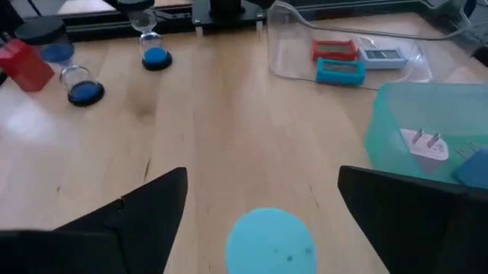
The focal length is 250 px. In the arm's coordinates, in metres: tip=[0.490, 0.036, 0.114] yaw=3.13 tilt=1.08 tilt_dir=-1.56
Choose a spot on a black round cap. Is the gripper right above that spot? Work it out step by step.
Black round cap: at (40, 31)
Where the gripper would land: (265, 209)
Gap right in the image ≈ -0.232 m
Gap up in the image ≈ 0.200 m
Image right, in the arm's axes = (cos(yaw), sin(yaw)) = (cos(3.13), sin(3.13)) = (-1.000, 0.012)
Image up, in the arm's axes = (-sin(yaw), cos(yaw)) = (-0.012, -1.000)
Move = gap right · image right + gap up · image up = -0.232 · (-1.000, 0.012) + 0.200 · (-0.012, -1.000) = (0.230, -0.203) m
New position = tip + move = (0.490, 0.036) + (0.230, -0.203) = (0.720, -0.167) m
Length of the move = √(0.230² + (-0.203)²) = 0.307 m
Lined up (within 0.02 m)? 0.307 ≥ 0.02, so no
